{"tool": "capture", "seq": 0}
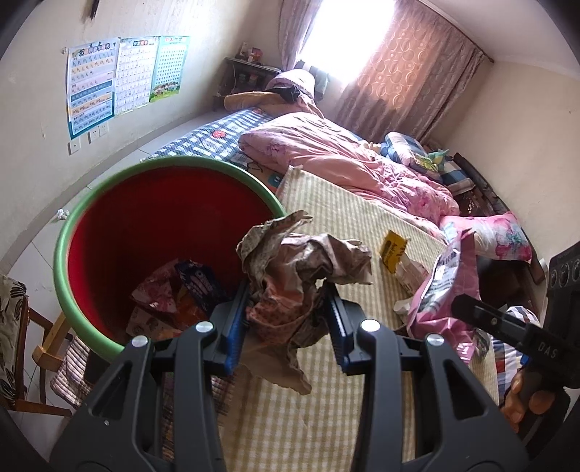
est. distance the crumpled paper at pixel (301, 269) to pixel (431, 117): 3037 mm
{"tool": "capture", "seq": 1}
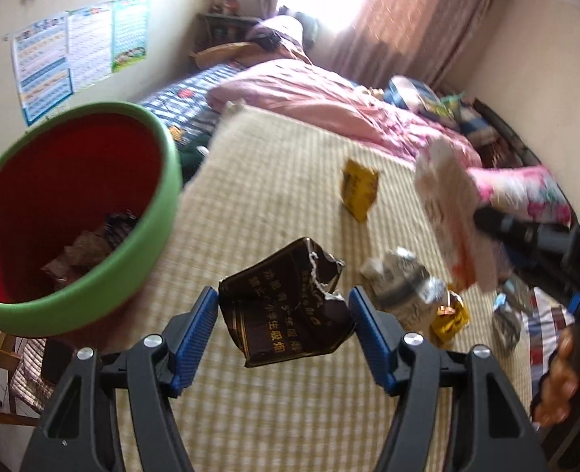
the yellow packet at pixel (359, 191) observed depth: 258 mm
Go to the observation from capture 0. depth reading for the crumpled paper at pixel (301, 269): 95 mm
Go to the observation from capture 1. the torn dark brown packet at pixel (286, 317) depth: 102 mm
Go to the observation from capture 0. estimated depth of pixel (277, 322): 87 mm
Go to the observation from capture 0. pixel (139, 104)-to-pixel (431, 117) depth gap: 880 mm
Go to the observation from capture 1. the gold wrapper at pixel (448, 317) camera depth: 199 mm
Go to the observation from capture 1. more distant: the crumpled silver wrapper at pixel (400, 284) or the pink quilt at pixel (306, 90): The pink quilt
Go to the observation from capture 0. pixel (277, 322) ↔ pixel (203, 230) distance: 253 mm
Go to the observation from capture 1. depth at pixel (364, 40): 1943 mm
